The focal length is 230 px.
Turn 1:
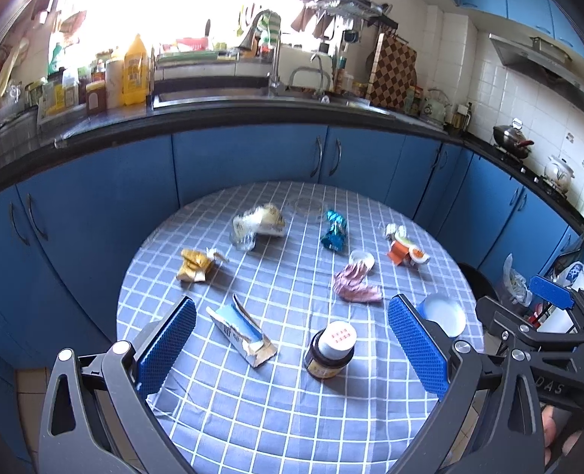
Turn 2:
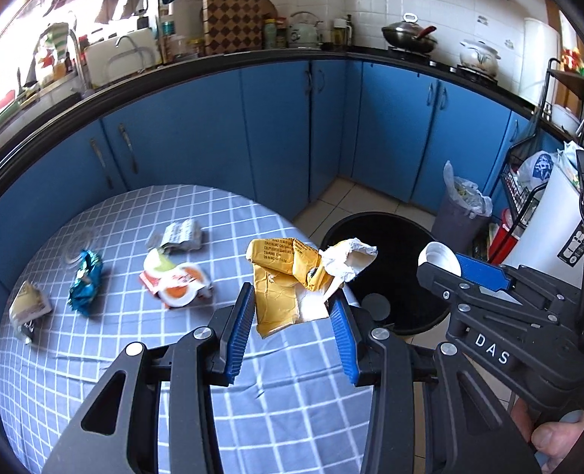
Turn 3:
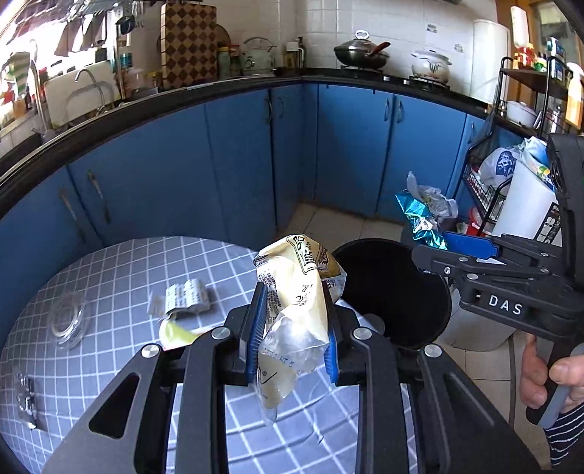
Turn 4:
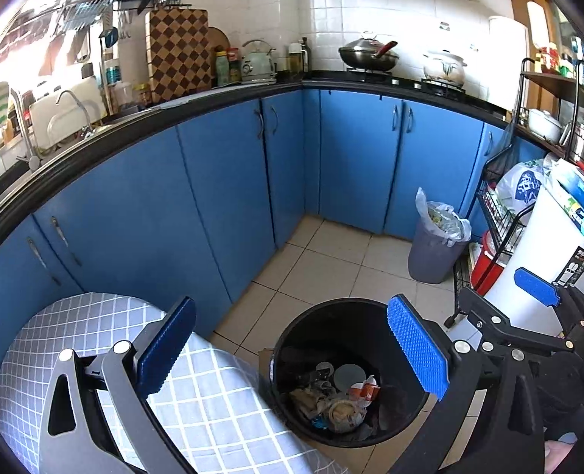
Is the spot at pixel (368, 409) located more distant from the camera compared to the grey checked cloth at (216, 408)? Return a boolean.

True

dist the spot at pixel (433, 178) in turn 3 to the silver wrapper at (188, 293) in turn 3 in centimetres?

About 123.5 centimeters, straight-line.

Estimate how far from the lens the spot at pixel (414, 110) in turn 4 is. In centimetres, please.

Looks like 77.2 centimeters.

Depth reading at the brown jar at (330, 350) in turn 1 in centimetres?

About 18.4 centimeters.

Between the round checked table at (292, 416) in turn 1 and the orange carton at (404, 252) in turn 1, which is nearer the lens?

It looks like the round checked table is nearer.

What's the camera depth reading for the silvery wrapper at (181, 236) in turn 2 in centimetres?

23.4 centimeters, roughly.

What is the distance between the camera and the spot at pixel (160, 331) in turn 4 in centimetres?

7.5 centimeters or so.

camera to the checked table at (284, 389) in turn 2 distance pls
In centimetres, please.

Close to 14.7 centimeters.

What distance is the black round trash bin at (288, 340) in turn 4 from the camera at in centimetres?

Looks like 30.2 centimeters.

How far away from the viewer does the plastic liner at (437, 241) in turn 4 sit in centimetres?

The plastic liner at (437, 241) in turn 4 sits about 82.4 centimeters away.

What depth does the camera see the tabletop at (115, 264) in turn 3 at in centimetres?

Approximately 26.0 centimeters.

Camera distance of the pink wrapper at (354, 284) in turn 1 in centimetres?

The camera is 30.2 centimeters from the pink wrapper at (354, 284) in turn 1.

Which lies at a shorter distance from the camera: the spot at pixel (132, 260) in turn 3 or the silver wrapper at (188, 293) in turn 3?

The silver wrapper at (188, 293) in turn 3 is nearer.

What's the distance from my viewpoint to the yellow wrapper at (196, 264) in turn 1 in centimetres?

Its depth is about 30.5 centimeters.

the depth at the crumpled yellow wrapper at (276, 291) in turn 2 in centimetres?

Looks like 11.2 centimeters.

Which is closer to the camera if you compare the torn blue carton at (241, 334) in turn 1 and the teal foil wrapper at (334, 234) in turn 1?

That's the torn blue carton.

